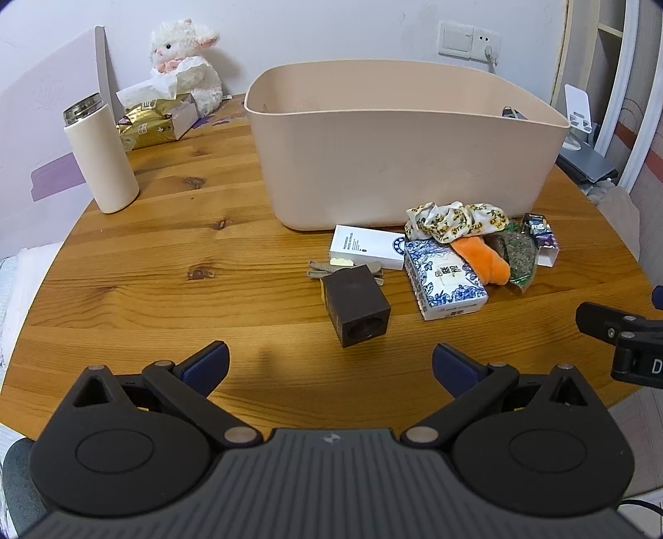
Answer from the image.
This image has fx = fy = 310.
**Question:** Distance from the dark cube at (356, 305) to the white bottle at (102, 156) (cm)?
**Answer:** 33.4

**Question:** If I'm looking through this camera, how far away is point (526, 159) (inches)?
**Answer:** 8.4

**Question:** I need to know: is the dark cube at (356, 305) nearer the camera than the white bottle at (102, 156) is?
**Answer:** yes

